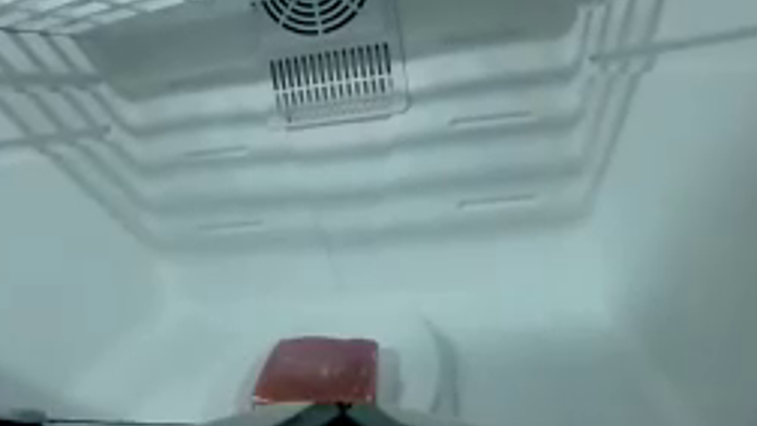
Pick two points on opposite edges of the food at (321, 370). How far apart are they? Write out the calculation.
Real size ≈ 6.4 cm
Opposite edges: (259, 370), (376, 370)
Size in the image = 376 - 259 = 117 px
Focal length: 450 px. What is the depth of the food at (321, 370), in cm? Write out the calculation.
Depth = focal length * real size / size in the image = 450 * 6.4 / 117 = 24.6 cm
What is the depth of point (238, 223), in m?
0.34
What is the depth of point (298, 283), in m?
0.35
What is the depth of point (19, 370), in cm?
21.8
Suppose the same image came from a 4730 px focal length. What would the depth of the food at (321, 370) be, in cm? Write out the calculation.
Depth = focal length * real size / size in the image = 4730 * 6.4 / 117 = 258.7 cm
